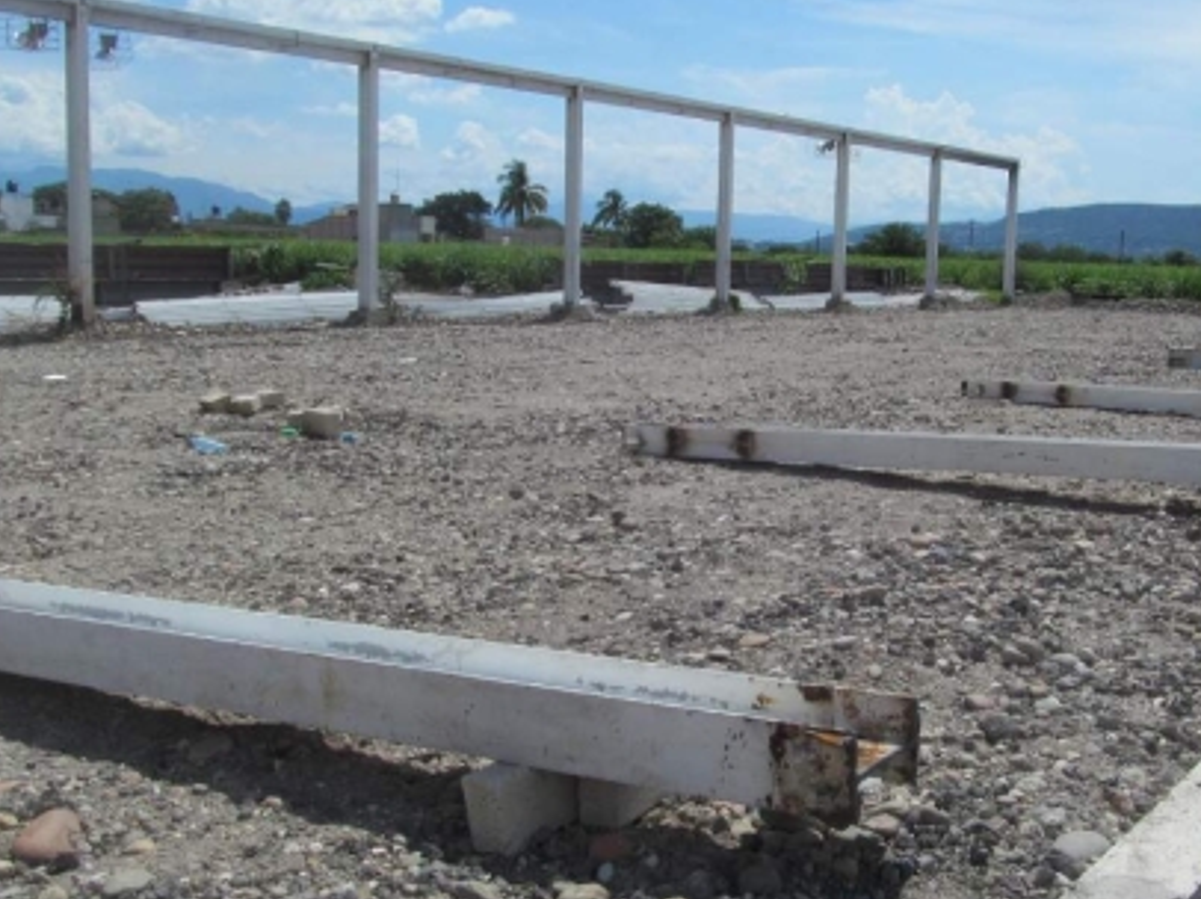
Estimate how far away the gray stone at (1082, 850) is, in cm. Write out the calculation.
Opposite edges: (1056, 869), (1098, 830)
Actual size ≈ 10.9 cm
Apparent size = √((1098 - 1056)² + (869 - 830)²) = 57 px
Focal length ≈ 1550 px
Depth = focal length · actual size / apparent size = 1550 · 10.9 / 57 = 296.4 cm
